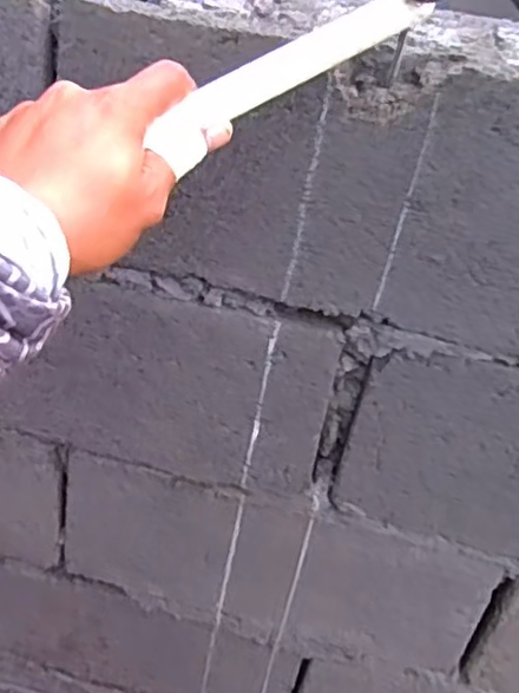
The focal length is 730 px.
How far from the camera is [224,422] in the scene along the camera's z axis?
61.3cm

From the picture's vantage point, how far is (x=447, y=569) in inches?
26.86

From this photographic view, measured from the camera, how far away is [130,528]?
2.391ft

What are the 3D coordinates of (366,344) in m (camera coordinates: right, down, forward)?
(0.078, -0.003, 0.550)

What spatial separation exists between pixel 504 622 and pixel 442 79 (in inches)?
20.30

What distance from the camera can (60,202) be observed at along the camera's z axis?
0.29 metres

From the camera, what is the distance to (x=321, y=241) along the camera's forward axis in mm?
495

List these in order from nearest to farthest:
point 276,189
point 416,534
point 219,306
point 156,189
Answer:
1. point 156,189
2. point 276,189
3. point 219,306
4. point 416,534

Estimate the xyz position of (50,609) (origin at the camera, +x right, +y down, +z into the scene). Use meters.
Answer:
(-0.232, 0.288, 0.823)

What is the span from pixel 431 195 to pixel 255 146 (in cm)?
11.5

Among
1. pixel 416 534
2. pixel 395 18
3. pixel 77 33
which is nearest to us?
pixel 395 18

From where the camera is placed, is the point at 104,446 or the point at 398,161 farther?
the point at 104,446

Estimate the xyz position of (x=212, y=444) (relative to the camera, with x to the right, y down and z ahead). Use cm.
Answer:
(-4.0, 8.1, 62.8)

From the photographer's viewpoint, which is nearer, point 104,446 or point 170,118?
point 170,118

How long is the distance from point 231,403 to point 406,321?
0.16 metres

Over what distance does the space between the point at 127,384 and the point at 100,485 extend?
145mm

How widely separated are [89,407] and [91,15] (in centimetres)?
33.3

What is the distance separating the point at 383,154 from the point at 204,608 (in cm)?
53.1

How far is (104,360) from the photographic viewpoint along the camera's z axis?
59.3 centimetres

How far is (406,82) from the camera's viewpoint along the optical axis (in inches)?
17.14

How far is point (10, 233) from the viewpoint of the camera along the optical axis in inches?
10.59

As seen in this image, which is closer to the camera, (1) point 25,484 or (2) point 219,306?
(2) point 219,306

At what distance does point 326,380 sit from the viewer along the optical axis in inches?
22.45
